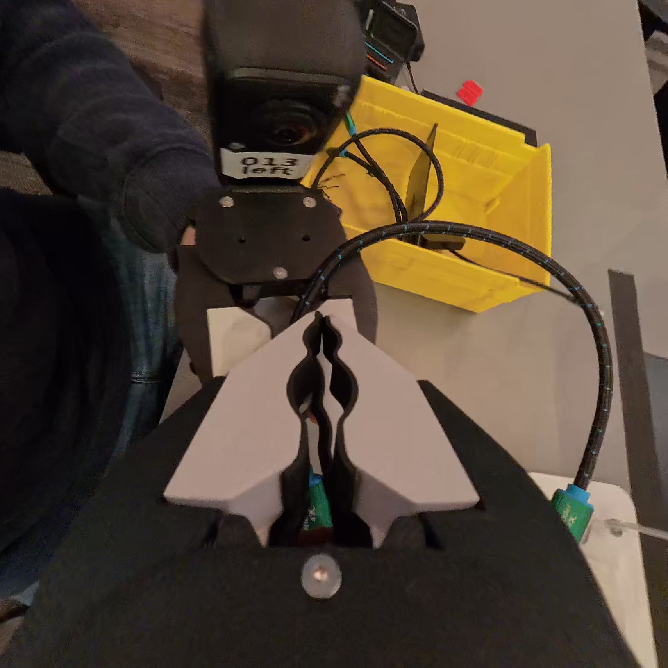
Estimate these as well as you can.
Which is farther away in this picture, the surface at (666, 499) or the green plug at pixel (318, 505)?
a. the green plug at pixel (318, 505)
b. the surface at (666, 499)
b.
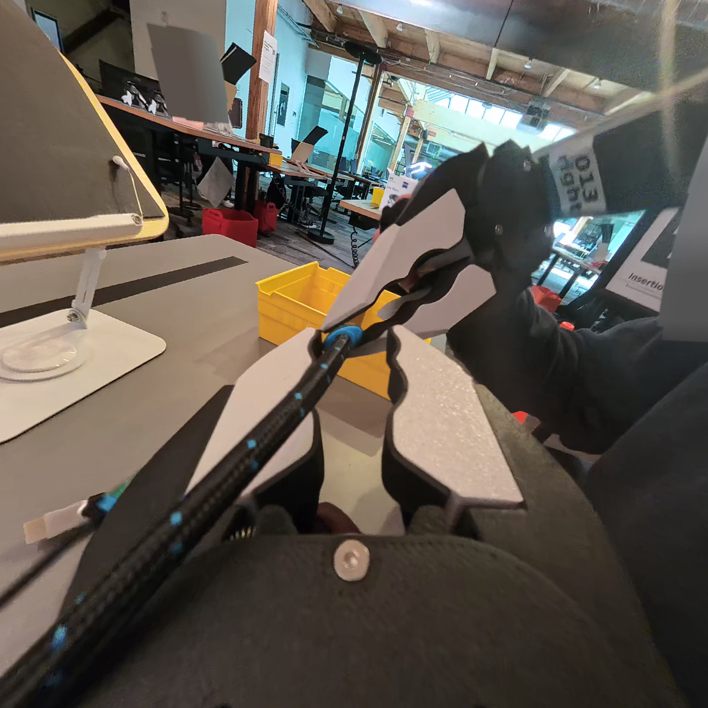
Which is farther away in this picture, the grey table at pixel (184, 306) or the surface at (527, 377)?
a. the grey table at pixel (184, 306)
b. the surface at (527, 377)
a.
